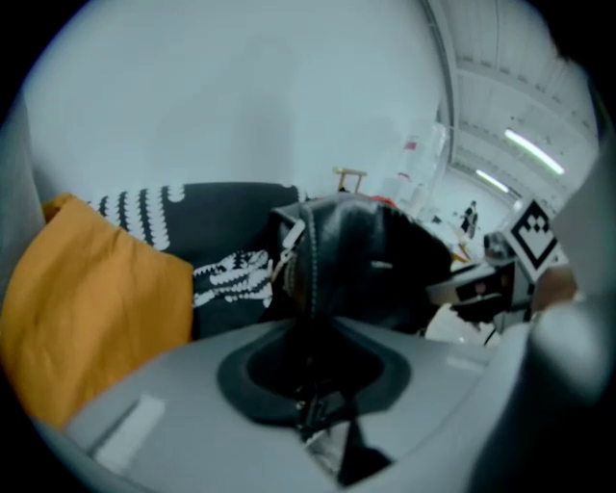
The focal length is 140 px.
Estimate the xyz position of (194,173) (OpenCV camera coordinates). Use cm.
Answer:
(-34.7, -22.4, 34.4)

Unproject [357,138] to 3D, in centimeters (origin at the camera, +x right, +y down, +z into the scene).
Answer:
(26.6, -60.7, 67.0)

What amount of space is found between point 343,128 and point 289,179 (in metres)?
0.39

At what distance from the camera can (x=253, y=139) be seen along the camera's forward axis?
0.40 metres

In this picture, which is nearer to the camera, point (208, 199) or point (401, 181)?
point (208, 199)

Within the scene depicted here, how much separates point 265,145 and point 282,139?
74 millimetres

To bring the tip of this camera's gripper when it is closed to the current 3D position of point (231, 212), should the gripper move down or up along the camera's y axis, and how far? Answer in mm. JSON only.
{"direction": "up", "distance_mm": 169}

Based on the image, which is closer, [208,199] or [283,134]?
[208,199]

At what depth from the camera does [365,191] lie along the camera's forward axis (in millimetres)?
959

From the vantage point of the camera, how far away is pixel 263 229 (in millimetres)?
521

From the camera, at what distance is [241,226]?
0.46 meters

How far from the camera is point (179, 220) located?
0.33 metres

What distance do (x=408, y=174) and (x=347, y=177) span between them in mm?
498

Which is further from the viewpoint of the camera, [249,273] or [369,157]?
[369,157]

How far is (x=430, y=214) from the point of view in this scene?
167.9 cm

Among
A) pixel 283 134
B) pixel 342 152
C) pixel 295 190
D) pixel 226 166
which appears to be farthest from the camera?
pixel 342 152

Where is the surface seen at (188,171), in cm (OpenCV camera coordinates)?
(-36.1, -22.6, 32.8)

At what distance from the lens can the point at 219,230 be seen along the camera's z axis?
41.7 cm

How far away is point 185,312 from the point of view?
23.8cm

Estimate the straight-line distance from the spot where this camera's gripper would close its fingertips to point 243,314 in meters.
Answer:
0.34

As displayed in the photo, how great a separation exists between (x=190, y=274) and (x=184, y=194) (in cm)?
23.0

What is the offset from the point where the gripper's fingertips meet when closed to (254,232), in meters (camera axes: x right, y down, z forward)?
(-0.206, -0.108, 0.392)

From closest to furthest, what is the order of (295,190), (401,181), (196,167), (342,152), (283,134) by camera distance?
(196,167)
(283,134)
(295,190)
(342,152)
(401,181)

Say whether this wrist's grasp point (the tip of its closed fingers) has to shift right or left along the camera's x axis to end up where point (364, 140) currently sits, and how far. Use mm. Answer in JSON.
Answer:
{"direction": "right", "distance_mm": 312}

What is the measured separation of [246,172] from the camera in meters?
0.45

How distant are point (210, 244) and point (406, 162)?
1183 millimetres

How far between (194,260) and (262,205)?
29.2cm
